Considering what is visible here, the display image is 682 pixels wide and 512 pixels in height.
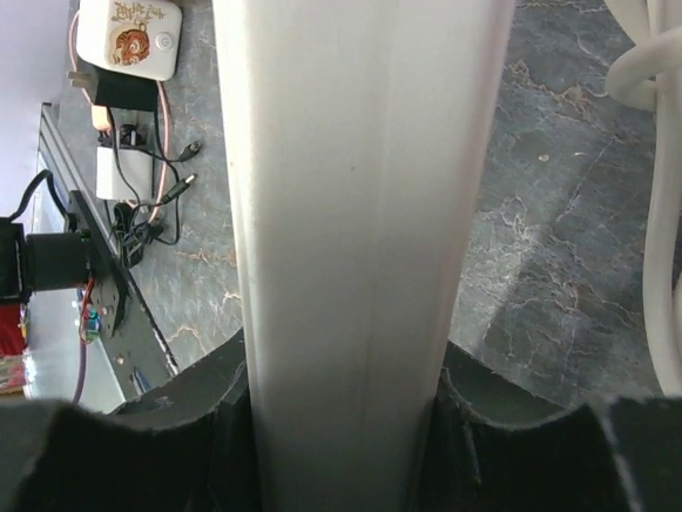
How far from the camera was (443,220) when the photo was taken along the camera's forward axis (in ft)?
0.209

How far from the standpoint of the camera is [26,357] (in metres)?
0.949

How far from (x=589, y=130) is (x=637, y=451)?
0.156 m

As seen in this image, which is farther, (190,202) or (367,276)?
(190,202)

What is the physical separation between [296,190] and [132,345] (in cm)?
49.6

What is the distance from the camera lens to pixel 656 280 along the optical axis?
0.135m

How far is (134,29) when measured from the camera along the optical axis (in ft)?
1.183

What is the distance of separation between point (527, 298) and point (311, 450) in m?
0.128

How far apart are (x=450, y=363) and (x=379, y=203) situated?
4.4 cm

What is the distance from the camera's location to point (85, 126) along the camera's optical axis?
0.589 meters

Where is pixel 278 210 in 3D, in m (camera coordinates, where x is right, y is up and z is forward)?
(-0.008, 0.006, 0.062)

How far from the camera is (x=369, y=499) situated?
0.089 metres

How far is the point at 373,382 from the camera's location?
0.076 metres

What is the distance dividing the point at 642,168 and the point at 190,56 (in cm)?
32.3

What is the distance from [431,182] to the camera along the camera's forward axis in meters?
0.061

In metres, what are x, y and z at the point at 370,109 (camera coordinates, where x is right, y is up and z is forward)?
(0.003, 0.016, 0.056)

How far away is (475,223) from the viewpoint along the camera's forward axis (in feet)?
0.657

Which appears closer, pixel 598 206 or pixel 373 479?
pixel 373 479

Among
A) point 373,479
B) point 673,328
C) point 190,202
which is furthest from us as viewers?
point 190,202

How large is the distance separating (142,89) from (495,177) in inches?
12.98

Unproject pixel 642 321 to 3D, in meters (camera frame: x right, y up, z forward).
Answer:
(0.094, -0.020, 0.156)

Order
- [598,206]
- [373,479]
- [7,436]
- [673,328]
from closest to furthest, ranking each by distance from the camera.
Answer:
[7,436] → [373,479] → [673,328] → [598,206]

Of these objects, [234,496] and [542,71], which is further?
[542,71]
